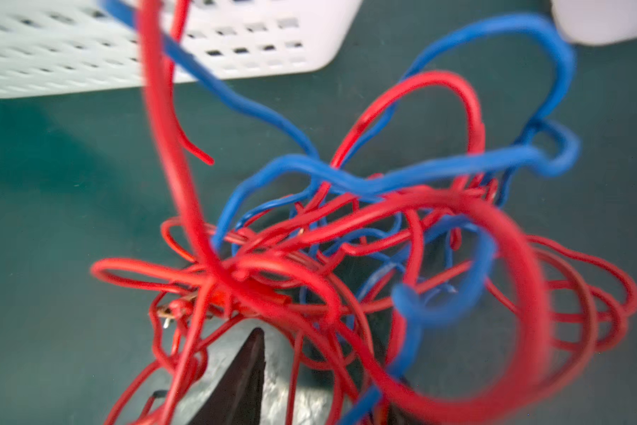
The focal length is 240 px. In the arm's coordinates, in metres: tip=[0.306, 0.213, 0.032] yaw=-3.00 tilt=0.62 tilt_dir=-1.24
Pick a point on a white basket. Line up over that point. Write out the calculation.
White basket: at (36, 47)
Going straight down, the gripper lands at: (314, 324)
Gap right in the image: about -0.100 m
Gap up in the image: about 0.105 m
Image right, in the arm's axes = (cos(yaw), sin(yaw)) = (cos(-3.00), sin(-3.00)) = (-0.990, -0.141)
Image up, in the arm's axes = (-sin(yaw), cos(yaw)) = (0.141, -0.990)
Move = gap right * image right + gap up * image up = -0.100 * (-0.990, -0.141) + 0.105 * (0.141, -0.990) = (0.114, -0.090) m
Goal = tip + move = (0.306, 0.213) + (0.114, -0.090) = (0.420, 0.123) m
Length of the move = sqrt(0.114^2 + (-0.090)^2) = 0.145 m
Already lined up (within 0.02 m)? 0.145 >= 0.02, so no
